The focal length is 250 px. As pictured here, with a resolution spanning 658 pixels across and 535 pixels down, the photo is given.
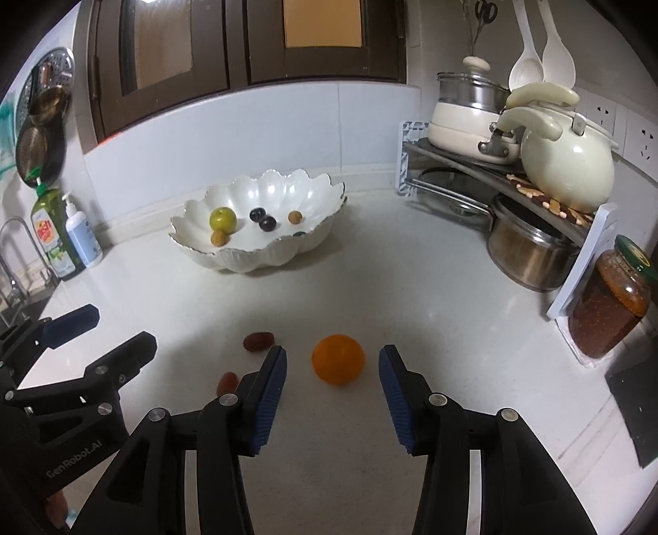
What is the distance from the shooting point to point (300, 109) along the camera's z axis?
1.342 ft

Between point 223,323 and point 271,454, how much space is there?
16.1cm

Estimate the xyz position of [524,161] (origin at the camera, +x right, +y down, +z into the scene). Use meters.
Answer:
(0.277, -0.175, 0.257)

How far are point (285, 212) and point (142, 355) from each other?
1.257 feet

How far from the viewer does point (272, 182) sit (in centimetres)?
46.8

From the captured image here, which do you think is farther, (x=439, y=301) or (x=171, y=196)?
(x=171, y=196)

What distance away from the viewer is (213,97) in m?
0.38

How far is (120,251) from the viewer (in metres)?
0.42

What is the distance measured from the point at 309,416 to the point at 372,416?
54 mm

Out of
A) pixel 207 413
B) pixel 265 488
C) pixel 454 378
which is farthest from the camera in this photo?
pixel 454 378

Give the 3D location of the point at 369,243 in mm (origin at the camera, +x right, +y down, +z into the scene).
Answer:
(57, -62, 387)

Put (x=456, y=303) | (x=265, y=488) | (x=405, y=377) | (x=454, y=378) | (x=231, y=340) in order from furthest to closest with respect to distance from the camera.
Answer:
(x=456, y=303) → (x=231, y=340) → (x=454, y=378) → (x=265, y=488) → (x=405, y=377)

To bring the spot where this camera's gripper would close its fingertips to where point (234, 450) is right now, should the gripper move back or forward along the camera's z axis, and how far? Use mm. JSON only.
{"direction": "back", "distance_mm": 72}

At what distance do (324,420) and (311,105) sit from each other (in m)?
0.51

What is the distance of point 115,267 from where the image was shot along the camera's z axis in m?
0.38

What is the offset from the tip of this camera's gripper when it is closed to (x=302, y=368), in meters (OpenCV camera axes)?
(-0.031, 0.045, 0.102)

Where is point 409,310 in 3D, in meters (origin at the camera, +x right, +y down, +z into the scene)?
(0.088, 0.032, 0.281)

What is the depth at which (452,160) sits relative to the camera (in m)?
0.33

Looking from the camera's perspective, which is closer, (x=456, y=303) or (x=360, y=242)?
(x=456, y=303)

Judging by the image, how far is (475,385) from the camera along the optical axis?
204mm

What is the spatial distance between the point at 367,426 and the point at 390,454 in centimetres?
3.2

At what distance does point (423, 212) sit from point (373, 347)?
33.2cm

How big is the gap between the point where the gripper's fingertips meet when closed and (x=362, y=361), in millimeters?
88

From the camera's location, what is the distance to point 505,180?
0.28 meters

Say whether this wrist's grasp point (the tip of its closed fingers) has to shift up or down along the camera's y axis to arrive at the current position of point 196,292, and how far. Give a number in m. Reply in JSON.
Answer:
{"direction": "up", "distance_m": 0.023}

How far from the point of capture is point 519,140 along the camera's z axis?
0.29 meters

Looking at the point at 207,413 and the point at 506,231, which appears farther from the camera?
the point at 506,231
